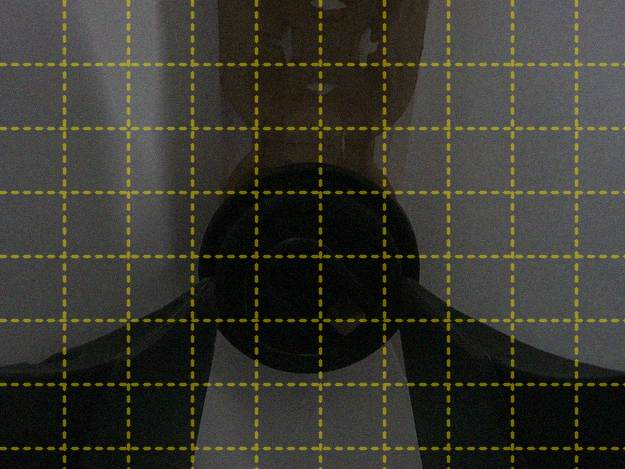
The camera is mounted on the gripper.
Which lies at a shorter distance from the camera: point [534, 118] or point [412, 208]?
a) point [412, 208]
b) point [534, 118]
b

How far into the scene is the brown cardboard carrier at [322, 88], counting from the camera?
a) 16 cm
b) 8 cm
a

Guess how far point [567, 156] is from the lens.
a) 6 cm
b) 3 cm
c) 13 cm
c

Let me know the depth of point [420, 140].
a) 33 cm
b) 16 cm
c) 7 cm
b

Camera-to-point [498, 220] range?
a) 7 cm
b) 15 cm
b

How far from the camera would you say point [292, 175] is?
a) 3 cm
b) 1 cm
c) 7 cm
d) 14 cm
d

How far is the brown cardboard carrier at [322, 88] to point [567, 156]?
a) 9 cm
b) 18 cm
a

